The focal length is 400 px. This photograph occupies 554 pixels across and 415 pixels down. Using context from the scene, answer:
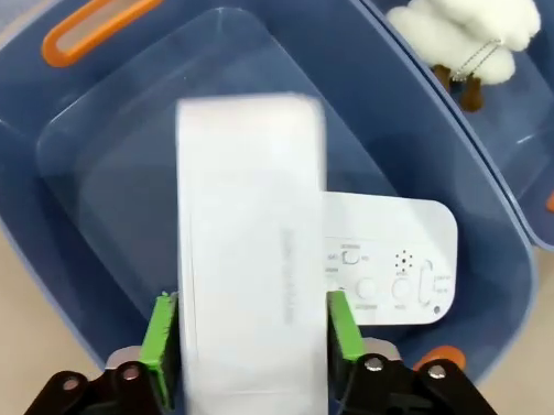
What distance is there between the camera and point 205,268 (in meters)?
0.120

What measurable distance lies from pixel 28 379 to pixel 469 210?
310 mm

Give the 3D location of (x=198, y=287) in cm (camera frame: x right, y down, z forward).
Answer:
(-2.4, 2.5, 11.9)

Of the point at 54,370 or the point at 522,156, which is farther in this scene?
the point at 522,156

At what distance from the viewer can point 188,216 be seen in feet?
0.400

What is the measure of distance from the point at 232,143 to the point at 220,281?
0.043 metres

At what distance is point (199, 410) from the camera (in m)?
0.115

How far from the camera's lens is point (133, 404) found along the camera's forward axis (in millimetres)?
85

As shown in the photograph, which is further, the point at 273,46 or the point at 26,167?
the point at 273,46

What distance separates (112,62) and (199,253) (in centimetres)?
17.7

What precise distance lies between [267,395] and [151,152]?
0.177 meters

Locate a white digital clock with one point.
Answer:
(251, 272)

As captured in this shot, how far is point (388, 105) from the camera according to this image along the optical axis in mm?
216

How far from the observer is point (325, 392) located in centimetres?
11.9

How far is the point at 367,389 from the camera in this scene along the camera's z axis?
3.74 inches

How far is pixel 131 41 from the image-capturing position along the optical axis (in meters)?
0.228

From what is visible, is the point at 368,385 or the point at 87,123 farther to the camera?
the point at 87,123

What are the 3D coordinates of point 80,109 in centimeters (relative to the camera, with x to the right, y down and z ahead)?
(-12.9, -6.5, 23.7)
